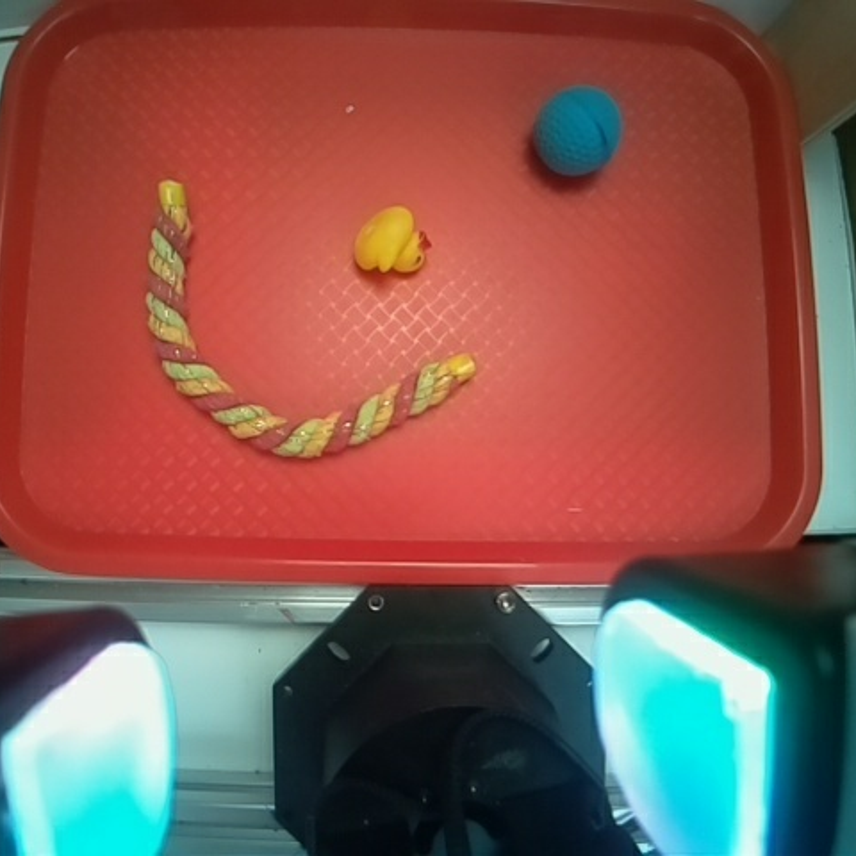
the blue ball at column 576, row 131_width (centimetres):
4.2
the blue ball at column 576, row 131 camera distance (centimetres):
27.2
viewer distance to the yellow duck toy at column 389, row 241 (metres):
0.274
